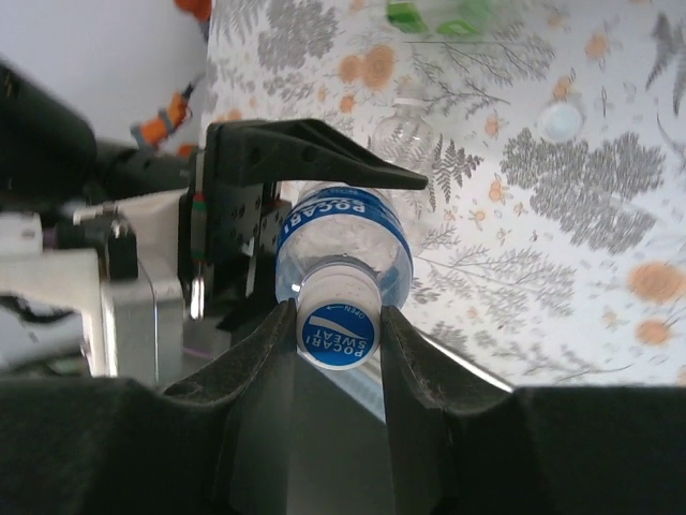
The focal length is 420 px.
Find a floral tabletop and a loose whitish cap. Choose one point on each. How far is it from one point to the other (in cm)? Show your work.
Floral tabletop: at (579, 216), depth ≈ 34.0 cm
Loose whitish cap: at (560, 120), depth ≈ 34.2 cm
Offset in the image plane ≈ 7.9 cm
Depth offset = 34.2 - 34.0 = 0.2 cm
Straight-line distance = √(offset in the image plane² + depth offset²) = √(7.9² + 0.2²) = 7.9 cm
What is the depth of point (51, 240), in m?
0.124
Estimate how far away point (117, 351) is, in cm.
13.5
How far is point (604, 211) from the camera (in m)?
0.328
